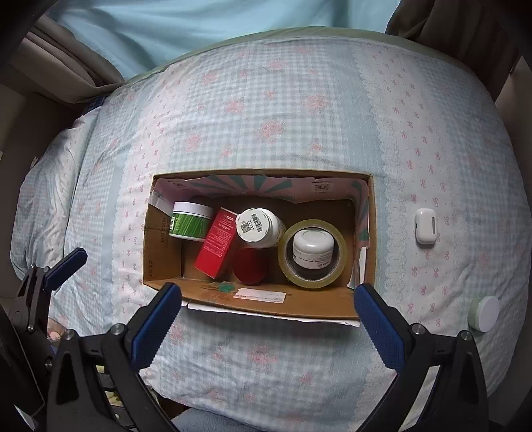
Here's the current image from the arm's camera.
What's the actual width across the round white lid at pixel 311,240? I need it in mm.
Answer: about 54mm
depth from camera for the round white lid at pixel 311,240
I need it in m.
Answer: about 0.259m
